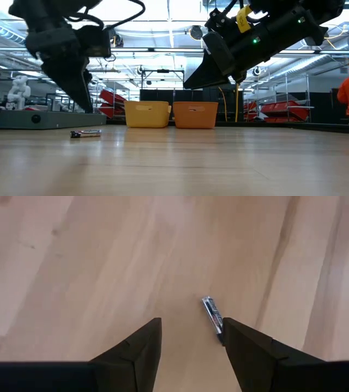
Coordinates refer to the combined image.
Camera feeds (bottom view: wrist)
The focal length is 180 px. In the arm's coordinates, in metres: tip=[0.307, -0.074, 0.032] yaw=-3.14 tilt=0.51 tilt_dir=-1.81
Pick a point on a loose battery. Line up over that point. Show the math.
Loose battery: pixel (213, 315)
Where the gripper would land: (182, 325)
Offset right in the picture: about 0.026 m
Offset up in the picture: about 0.009 m
Picture right, in the arm's axes = (cos(yaw), sin(yaw)) = (cos(-3.14), sin(-3.14)) = (-1.000, -0.002)
Picture up, in the arm's axes = (-sin(yaw), cos(yaw)) = (0.002, -1.000)
Move = offset right * picture right + offset up * picture up = 0.026 * (-1.000, -0.002) + 0.009 * (0.002, -1.000) = (-0.026, -0.009) m
Target = tip + move = (0.307, -0.074) + (-0.026, -0.009) = (0.281, -0.083) m
Length of the move = sqrt((-0.026)^2 + (-0.009)^2) = 0.028 m
Lined up before the move (within 0.02 m)? 0.028 >= 0.02, so no
